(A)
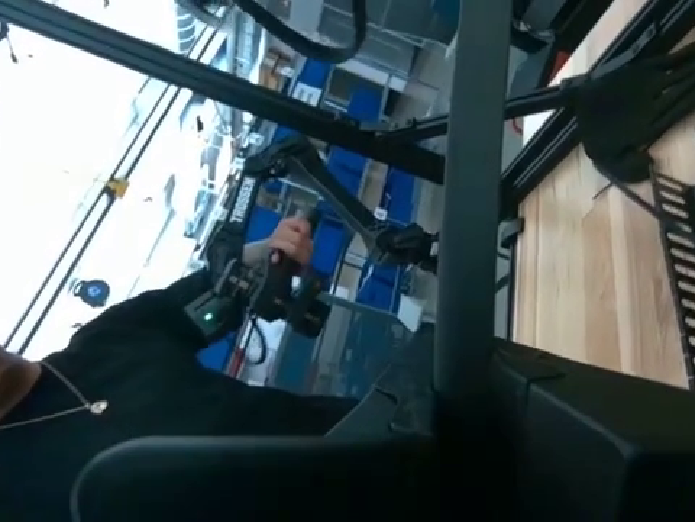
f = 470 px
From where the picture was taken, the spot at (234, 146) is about 3.73 m away.
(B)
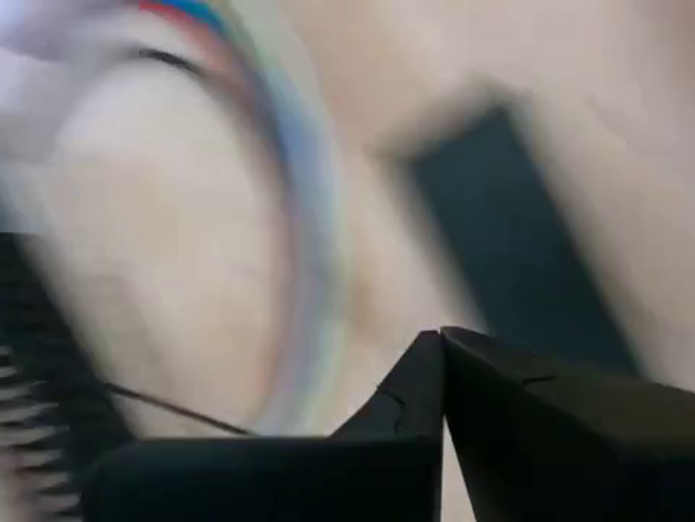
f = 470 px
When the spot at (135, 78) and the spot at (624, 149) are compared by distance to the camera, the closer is the spot at (624, 149).
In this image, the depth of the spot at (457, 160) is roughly 0.17 m.
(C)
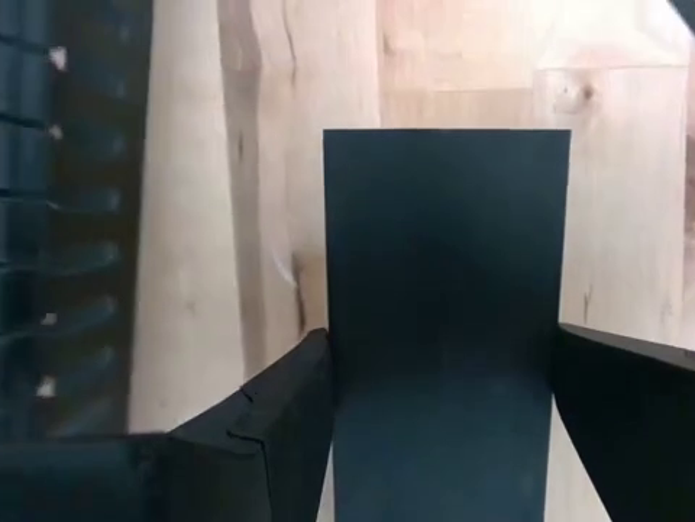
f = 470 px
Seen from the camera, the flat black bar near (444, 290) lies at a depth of 0.10 m.
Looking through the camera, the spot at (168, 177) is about 0.14 m away.
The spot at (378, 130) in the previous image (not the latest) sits 0.18 m from the camera.
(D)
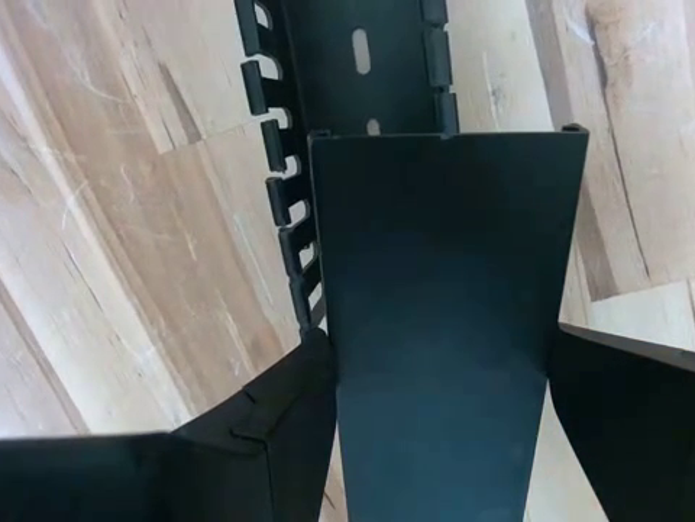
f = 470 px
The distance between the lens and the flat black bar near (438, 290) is 0.09 m.
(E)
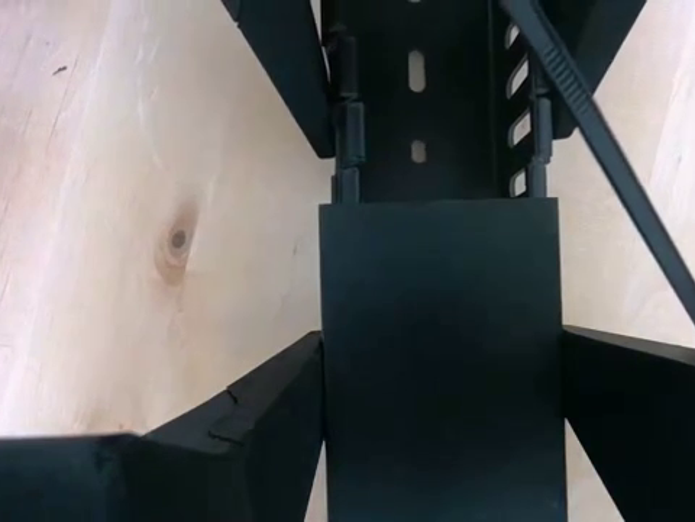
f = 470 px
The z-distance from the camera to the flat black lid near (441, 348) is 0.09 m.
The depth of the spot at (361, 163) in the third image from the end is 0.09 m.
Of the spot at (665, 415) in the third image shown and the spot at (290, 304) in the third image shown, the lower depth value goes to the spot at (665, 415) in the third image shown.
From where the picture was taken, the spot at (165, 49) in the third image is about 0.14 m away.
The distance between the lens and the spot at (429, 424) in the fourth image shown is 0.11 m.
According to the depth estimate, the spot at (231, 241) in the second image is 0.23 m from the camera.
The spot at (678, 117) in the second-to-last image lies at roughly 0.14 m from the camera.
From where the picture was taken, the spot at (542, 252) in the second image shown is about 0.16 m away.
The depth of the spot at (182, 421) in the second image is 0.26 m.
